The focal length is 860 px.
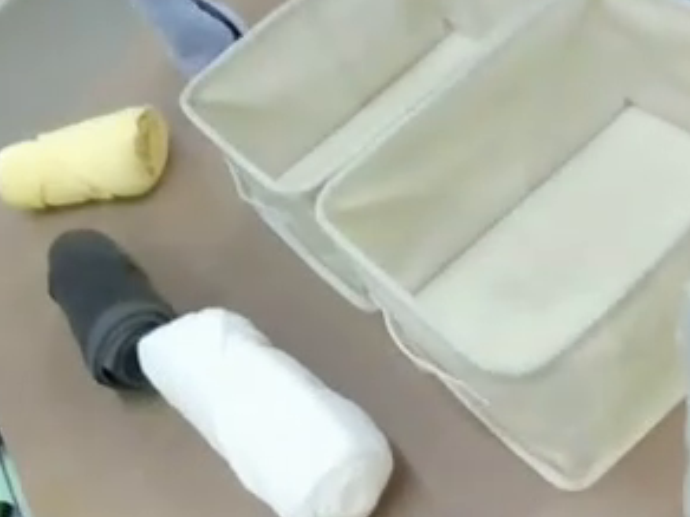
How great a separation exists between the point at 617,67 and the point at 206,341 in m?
0.38

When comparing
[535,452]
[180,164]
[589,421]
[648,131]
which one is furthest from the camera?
[180,164]

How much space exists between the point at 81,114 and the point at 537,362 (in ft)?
2.72

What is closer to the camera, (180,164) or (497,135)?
(497,135)

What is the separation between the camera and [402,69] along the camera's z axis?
821mm

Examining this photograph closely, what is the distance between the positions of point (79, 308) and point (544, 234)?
1.287 feet

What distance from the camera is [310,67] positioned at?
2.533ft

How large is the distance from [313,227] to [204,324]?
0.11m

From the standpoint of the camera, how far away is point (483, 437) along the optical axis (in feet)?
1.85

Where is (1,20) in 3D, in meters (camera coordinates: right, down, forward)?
(-1.712, -1.232, 3.995)

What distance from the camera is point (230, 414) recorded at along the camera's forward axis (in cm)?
56.9

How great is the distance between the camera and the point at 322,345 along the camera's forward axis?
2.206 ft

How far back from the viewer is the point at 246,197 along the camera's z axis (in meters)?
0.77

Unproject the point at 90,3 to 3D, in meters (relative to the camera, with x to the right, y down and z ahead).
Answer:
(-1.093, -1.132, 3.544)

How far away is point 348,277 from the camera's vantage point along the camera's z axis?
67.1 centimetres

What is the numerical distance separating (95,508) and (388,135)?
0.38 m

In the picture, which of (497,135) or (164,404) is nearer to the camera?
(497,135)

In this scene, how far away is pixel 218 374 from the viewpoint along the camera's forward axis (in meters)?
0.59

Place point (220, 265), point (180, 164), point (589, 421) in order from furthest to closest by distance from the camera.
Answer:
point (180, 164), point (220, 265), point (589, 421)

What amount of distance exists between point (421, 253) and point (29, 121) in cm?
281.9

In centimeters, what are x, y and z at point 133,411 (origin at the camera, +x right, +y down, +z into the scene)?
(-18.1, 13.1, 71.5)

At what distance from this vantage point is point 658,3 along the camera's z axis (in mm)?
558
